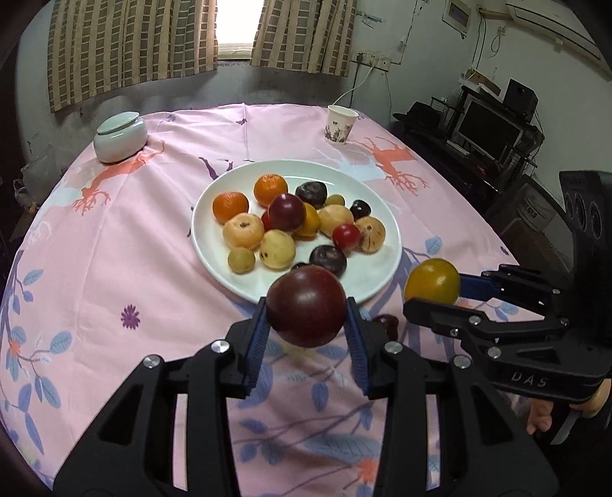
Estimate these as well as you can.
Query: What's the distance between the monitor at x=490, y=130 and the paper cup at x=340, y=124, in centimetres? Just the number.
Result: 126.2
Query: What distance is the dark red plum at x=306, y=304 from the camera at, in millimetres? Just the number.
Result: 98
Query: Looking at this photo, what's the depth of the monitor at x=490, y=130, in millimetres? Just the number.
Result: 996
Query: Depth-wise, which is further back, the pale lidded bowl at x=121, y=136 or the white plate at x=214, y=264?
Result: pale lidded bowl
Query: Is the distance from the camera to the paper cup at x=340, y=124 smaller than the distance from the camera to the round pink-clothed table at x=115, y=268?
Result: no
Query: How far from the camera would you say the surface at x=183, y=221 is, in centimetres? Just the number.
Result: 27.8
